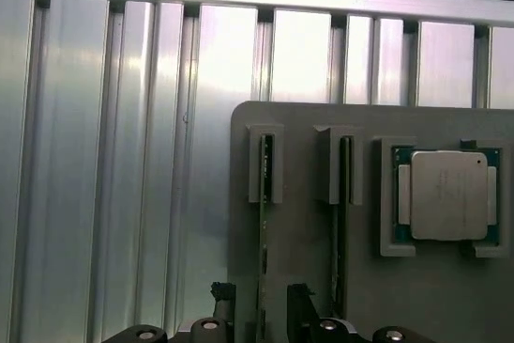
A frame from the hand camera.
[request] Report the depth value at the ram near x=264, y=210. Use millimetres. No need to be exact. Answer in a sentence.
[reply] The picture puts the ram near x=264, y=210 at a depth of 181 millimetres.
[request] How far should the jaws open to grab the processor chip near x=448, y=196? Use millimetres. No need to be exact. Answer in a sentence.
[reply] Edge to edge, the processor chip near x=448, y=196 spans 38 millimetres.
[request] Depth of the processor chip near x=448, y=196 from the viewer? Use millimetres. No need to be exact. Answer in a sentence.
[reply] The scene depth at the processor chip near x=448, y=196 is 175 millimetres.
